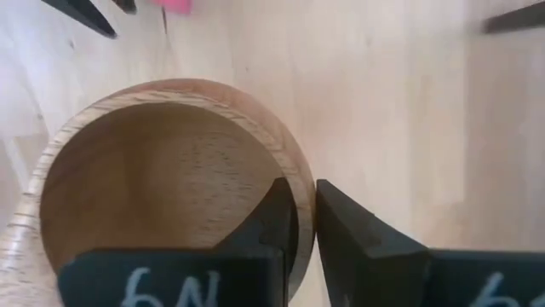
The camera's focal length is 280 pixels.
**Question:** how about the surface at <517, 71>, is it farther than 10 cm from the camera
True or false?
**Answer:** true

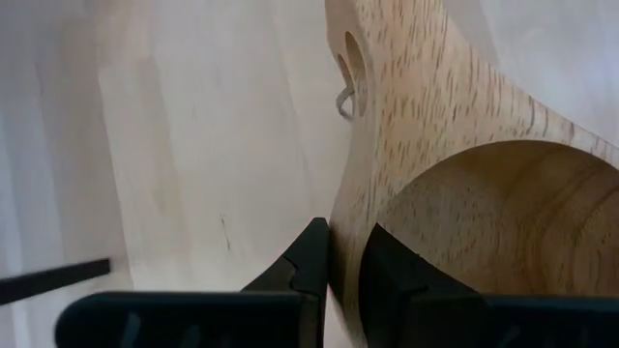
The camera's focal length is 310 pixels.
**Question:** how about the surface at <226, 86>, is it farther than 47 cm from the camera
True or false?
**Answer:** false

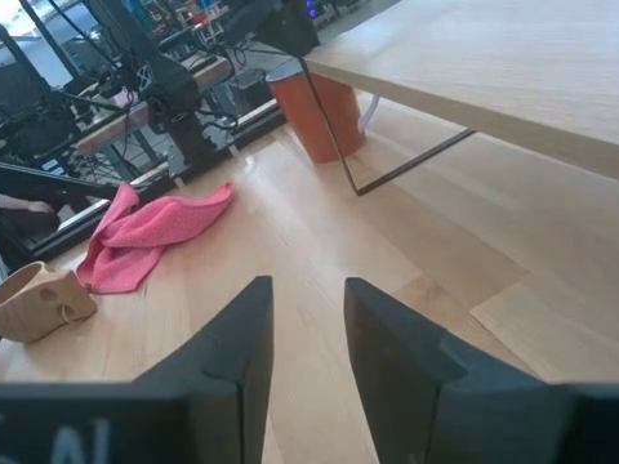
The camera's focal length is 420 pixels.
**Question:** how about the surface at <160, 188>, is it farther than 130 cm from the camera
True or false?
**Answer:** false

